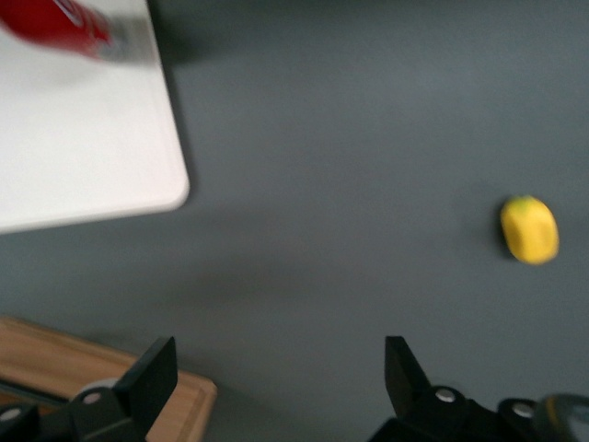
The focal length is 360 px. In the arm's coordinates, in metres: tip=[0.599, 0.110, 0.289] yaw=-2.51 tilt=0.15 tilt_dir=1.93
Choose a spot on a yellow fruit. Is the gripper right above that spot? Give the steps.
Yellow fruit: at (528, 223)
Spot straight below the gripper: (301, 200)
Error right in the picture ≈ 0.257 m
Error up in the picture ≈ -0.020 m
Picture right, in the arm's axes = (cos(yaw), sin(yaw)) = (cos(-2.51), sin(-2.51)) = (-0.807, -0.590)
Picture up, in the arm's axes = (-sin(yaw), cos(yaw)) = (0.590, -0.807)
Move = error right · picture right + error up · picture up = 0.257 · (-0.807, -0.590) + (-0.020) · (0.590, -0.807) = (-0.219, -0.135) m
Target = tip + move = (0.599, 0.110) + (-0.219, -0.135) = (0.380, -0.025) m
Length of the move = √((-0.219)² + (-0.135)²) = 0.257 m
Lined up (within 0.02 m)? 0.257 ≥ 0.02, so no
